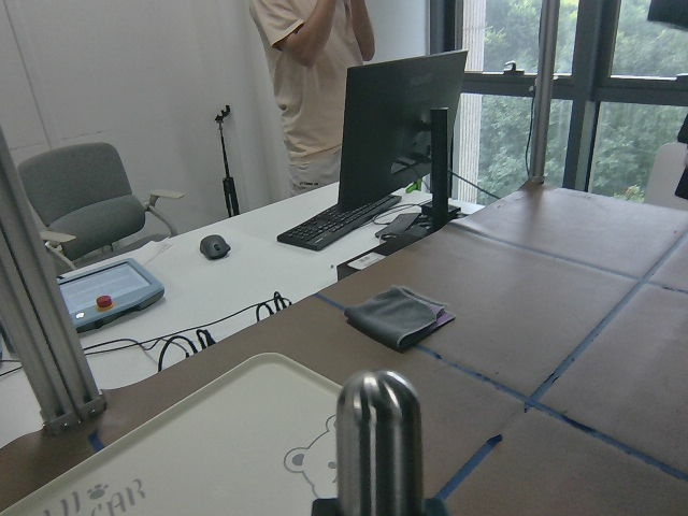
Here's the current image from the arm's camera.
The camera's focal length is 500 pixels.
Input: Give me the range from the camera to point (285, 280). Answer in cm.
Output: 114.3cm.
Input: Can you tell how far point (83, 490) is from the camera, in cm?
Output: 51.8cm.
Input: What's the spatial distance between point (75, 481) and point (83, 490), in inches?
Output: 0.8in.
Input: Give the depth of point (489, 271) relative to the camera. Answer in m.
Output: 0.916m.
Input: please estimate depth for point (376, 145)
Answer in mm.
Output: 1134mm.
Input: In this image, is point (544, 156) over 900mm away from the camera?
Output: Yes.
